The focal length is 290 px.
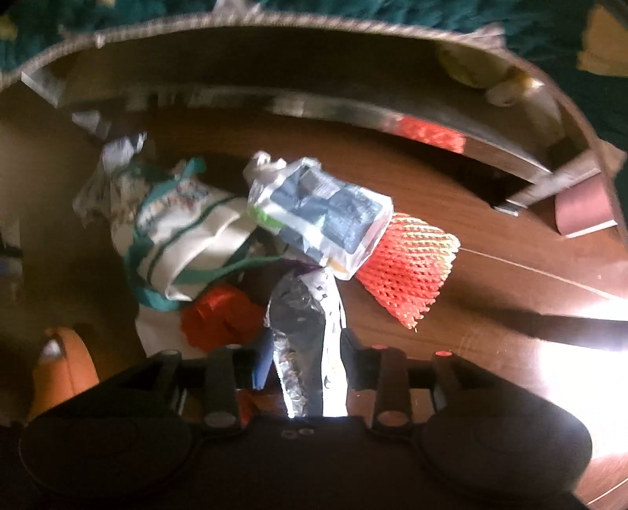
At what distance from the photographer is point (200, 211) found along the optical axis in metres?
0.23

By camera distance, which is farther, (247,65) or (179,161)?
(179,161)

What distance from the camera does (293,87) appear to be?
19.7 cm

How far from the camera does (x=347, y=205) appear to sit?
252mm

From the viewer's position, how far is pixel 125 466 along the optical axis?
0.117ft

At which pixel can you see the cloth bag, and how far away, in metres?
(185, 235), 0.211 metres

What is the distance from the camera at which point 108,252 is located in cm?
30.3

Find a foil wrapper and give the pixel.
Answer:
(302, 334)

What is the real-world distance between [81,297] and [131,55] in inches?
11.90

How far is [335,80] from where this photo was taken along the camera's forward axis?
196 mm

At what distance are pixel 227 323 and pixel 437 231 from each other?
218mm

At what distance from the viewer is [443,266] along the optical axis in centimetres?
26.7

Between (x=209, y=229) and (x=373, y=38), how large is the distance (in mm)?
225

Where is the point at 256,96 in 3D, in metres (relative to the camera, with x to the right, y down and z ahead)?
(-0.043, -0.138, 0.205)

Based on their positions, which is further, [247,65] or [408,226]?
[408,226]

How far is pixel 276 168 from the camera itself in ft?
0.84

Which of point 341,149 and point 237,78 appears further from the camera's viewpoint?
point 341,149

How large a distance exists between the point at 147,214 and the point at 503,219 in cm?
37.4

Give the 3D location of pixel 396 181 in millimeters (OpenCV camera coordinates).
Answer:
(93, -91, 294)
